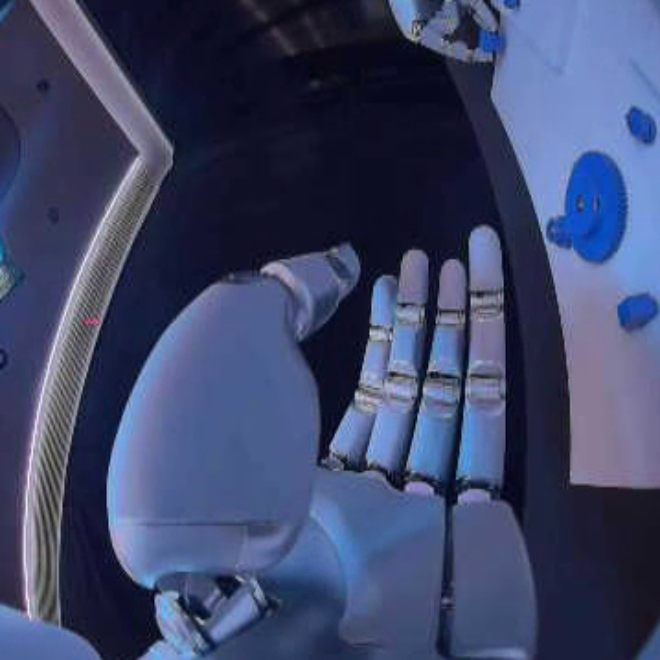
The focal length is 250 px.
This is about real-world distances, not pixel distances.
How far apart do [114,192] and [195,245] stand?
2.296 feet

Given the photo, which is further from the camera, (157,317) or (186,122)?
(186,122)

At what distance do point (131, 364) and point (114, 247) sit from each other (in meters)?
0.603

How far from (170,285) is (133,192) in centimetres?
69.6

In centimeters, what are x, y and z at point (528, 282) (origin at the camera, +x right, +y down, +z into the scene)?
(22.8, -4.2, 23.0)

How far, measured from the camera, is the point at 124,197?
101.0cm

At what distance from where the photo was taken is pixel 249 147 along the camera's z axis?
1029 mm

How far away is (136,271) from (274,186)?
0.804 m

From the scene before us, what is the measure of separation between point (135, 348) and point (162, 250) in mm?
393

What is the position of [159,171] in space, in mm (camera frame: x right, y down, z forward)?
(-1064, -799, 1196)

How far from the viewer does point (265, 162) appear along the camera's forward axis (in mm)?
950

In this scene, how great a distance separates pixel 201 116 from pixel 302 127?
28.86 inches

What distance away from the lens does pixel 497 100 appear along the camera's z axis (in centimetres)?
23.2

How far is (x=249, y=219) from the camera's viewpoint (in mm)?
867

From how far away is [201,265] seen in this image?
869mm

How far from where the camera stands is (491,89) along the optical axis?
0.241m

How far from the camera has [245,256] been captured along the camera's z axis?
2.641 ft

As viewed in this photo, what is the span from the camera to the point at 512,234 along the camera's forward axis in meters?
0.266

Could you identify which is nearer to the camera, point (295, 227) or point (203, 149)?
point (295, 227)

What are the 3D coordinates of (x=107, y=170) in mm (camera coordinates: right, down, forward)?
(-1203, -701, 893)
